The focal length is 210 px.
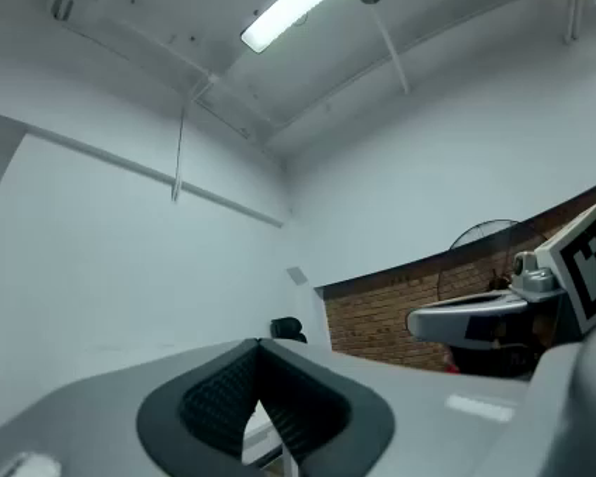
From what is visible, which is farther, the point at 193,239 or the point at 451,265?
the point at 451,265

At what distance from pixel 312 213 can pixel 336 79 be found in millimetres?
1527

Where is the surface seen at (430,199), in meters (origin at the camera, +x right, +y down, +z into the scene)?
(1.200, -0.347, 1.793)

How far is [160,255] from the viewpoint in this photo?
111.2 cm

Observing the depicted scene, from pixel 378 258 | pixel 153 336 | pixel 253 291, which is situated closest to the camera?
pixel 153 336

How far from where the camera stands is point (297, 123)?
93.94 inches

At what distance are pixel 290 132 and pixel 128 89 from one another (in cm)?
183.4

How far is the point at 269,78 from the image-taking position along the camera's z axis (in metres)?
1.91

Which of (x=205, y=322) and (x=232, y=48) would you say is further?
(x=232, y=48)

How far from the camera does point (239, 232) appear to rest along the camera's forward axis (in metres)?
1.78

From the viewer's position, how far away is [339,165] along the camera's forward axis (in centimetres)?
239.2

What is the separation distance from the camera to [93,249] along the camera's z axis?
0.78m

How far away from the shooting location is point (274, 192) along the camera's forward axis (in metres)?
2.42

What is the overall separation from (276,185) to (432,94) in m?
2.05

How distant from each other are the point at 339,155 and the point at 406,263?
1406mm

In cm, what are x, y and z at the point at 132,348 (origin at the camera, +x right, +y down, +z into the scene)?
(-81.5, 57.0, 80.4)

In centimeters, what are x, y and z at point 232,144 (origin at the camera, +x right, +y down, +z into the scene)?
(-66.2, -99.7, 203.9)

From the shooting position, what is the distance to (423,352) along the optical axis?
64.56 inches

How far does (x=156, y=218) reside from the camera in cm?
115.7

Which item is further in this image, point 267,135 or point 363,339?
point 267,135

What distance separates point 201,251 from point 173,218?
0.30 m

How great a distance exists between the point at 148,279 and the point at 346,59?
2629 millimetres

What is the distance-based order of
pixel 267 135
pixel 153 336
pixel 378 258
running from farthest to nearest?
pixel 267 135
pixel 378 258
pixel 153 336
